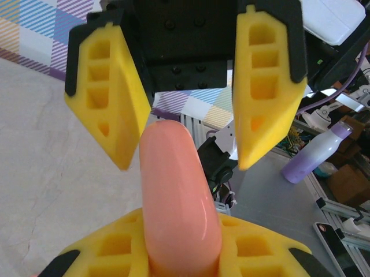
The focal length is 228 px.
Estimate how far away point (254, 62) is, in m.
0.093
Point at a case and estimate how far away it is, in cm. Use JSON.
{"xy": [176, 196], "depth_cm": 5.9}
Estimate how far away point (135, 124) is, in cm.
11.5
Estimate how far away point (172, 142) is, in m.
0.074
